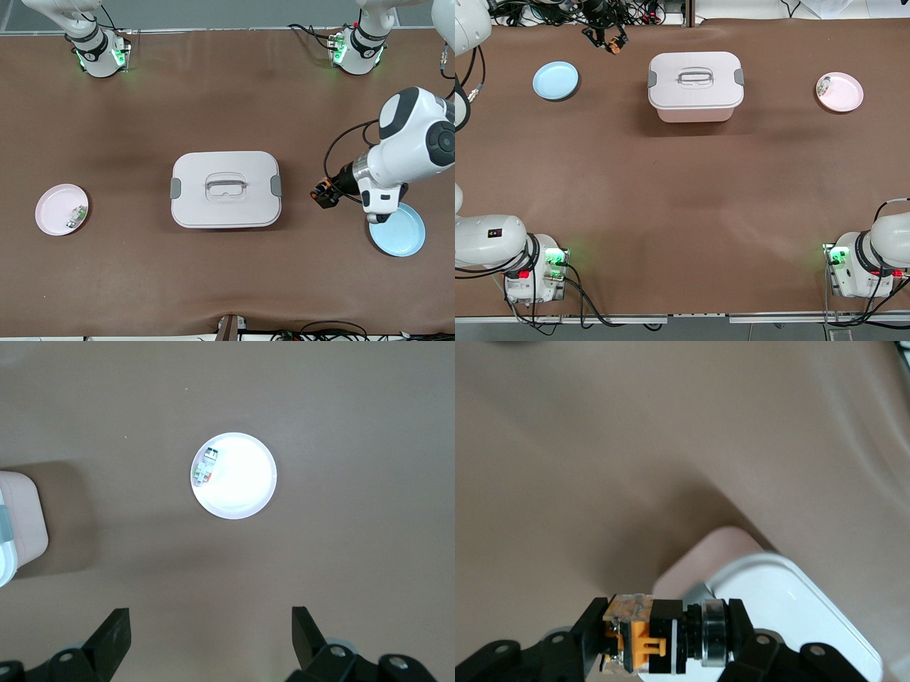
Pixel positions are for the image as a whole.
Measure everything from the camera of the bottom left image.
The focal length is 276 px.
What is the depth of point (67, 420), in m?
0.594
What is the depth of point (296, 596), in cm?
64.0
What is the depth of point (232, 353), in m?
0.568
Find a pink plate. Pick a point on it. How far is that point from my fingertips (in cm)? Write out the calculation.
Where the fingertips would meet: at (210, 612), depth: about 16.4 cm
Pink plate: at (245, 483), depth: about 60.3 cm
Forward = object depth - fingertip depth = 60.3 - 16.4 = 43.9 cm
Right of the fingertips: about 4.7 cm
Down from the fingertips: about -12.4 cm
Distance = sqrt(forward^2 + right^2 + down^2) = sqrt(43.9^2 + 4.7^2 + (-12.4)^2) = 45.9 cm
